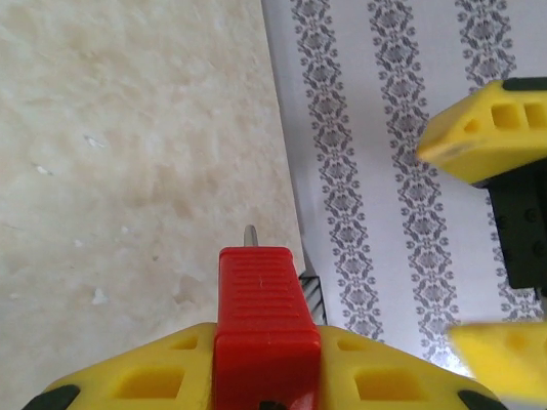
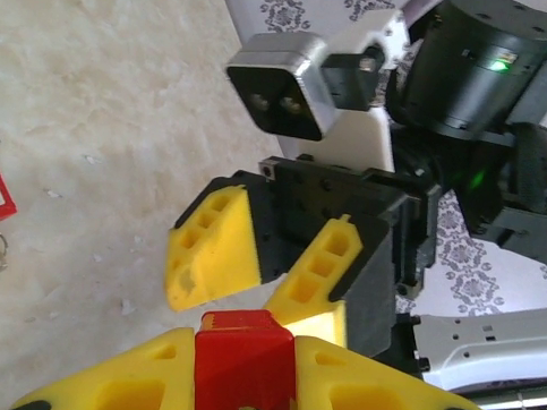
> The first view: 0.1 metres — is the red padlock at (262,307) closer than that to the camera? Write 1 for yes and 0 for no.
1
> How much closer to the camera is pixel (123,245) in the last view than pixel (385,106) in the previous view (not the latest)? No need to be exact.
0.36 metres
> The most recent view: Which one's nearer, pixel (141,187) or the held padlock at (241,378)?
The held padlock at (241,378)
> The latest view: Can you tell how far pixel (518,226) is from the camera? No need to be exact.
About 0.25 metres
